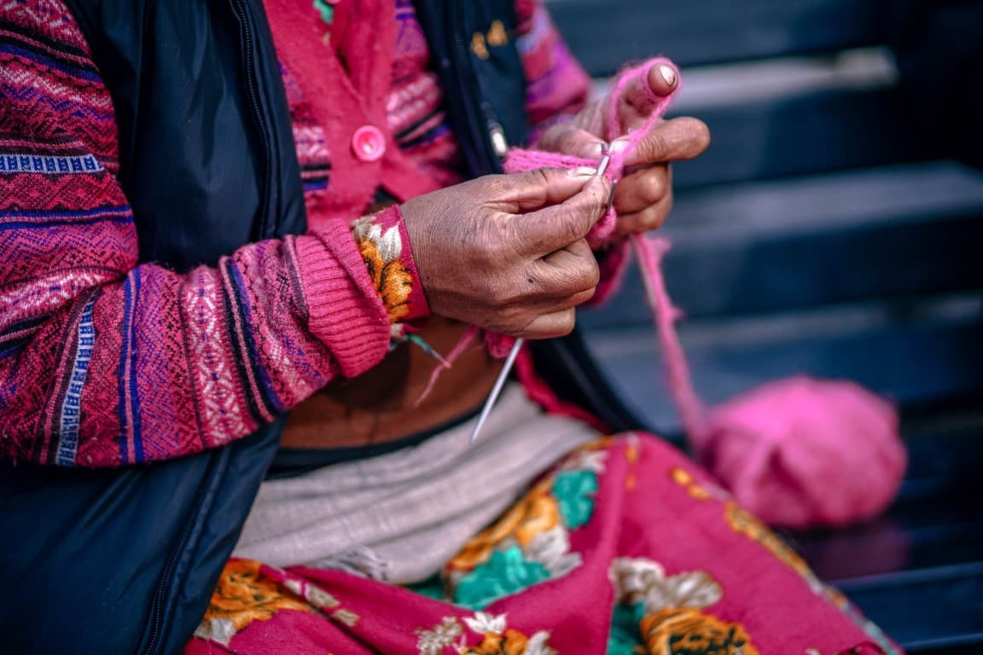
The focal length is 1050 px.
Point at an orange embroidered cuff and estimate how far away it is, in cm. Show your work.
Location: (392, 264)
Edges: (374, 214), (412, 320)
Apparent span = sqrt((412 - 374)^2 + (320 - 214)^2) = 113 px
True span: about 5.9 cm
Depth = focal length * true span / apparent span = 1050 * 5.9 / 113 = 54.8 cm
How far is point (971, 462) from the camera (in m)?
0.91
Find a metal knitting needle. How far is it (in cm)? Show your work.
Location: (518, 343)
Edges: (471, 440), (607, 145)
Apparent span = sqrt((607 - 471)^2 + (440 - 145)^2) = 325 px
True span: about 19.2 cm
Depth = focal length * true span / apparent span = 1050 * 19.2 / 325 = 62.0 cm
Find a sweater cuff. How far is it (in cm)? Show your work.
Location: (341, 299)
Edges: (317, 228), (364, 370)
Apparent span = sqrt((364 - 317)^2 + (370 - 228)^2) = 150 px
True span: about 7.7 cm
Depth = focal length * true span / apparent span = 1050 * 7.7 / 150 = 53.9 cm
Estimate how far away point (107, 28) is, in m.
0.52
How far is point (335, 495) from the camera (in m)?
0.62
